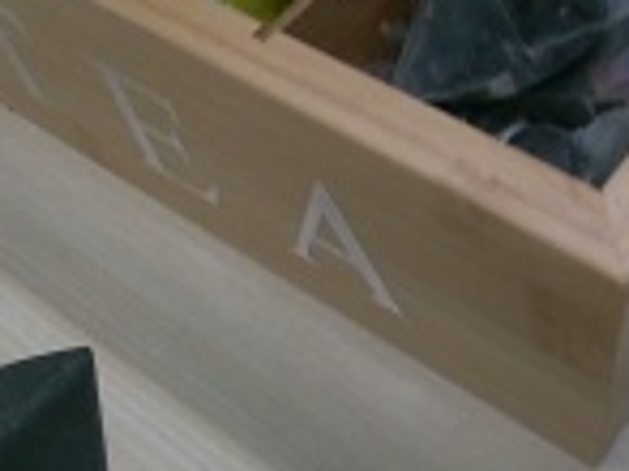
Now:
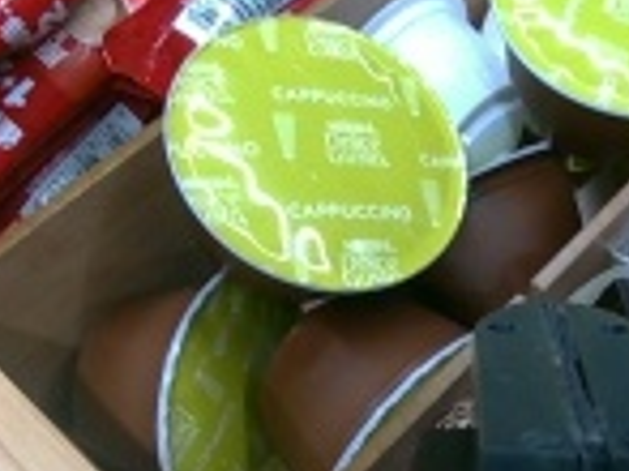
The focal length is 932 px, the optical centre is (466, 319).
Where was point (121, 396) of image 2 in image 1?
hidden
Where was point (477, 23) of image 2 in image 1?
out of view
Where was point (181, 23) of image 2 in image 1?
out of view
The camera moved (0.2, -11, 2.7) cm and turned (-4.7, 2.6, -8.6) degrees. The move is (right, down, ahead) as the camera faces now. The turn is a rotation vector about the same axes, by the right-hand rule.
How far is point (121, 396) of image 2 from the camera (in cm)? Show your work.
Same point in image 1: hidden, so can't triangulate
Depth by eye ~ 16.8 cm
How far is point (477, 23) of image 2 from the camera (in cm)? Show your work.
Same point in image 1: out of view, so can't triangulate
Depth by eye ~ 22.3 cm
